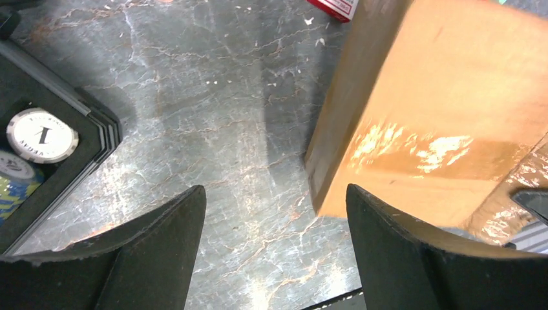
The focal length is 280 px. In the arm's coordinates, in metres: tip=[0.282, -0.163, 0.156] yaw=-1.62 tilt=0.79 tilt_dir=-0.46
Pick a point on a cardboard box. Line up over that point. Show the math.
Cardboard box: at (432, 122)
Spot straight below the gripper: (221, 151)
Offset right in the image ≈ 0.130 m
Offset up in the image ≈ 0.032 m
Image right, in the arm's axes = (cos(yaw), sin(yaw)) = (cos(-1.62), sin(-1.62)) = (-0.049, -0.999)
Image up, in the arm's axes = (-sin(yaw), cos(yaw)) = (0.999, -0.049)
Move = offset right × image right + offset up × image up = 0.130 × (-0.049, -0.999) + 0.032 × (0.999, -0.049) = (0.026, -0.131) m
Goal = tip + move = (0.282, -0.163) + (0.026, -0.131) = (0.308, -0.294) m
Length of the move = √(0.026² + (-0.131)²) = 0.134 m
Lined up before the move (within 0.02 m)? 0.134 ≥ 0.02, so no
